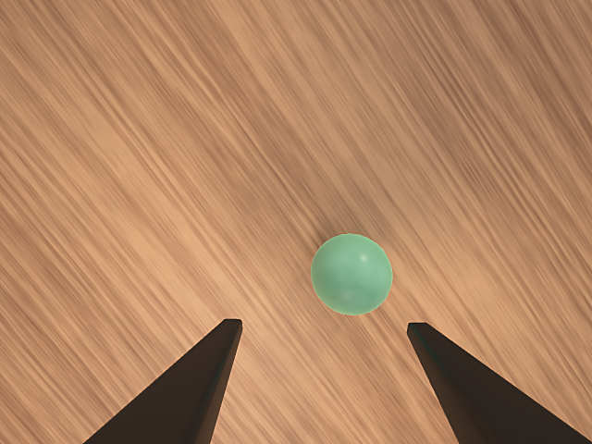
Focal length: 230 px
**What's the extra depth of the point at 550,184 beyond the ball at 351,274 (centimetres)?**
I'd say 3.7 cm.

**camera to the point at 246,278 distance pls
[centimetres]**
The point at 246,278 sits about 14.9 cm away.

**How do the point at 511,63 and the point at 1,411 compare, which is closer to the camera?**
I'd say the point at 511,63.

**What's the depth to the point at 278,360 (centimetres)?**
It's 15.4 cm away.

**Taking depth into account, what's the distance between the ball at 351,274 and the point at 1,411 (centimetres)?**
It's about 25.4 cm.

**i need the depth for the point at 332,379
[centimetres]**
Maybe 15.6 cm.

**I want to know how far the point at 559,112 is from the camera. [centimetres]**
I'd say 13.9 cm.

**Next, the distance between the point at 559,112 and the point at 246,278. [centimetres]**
Close to 21.5 cm.

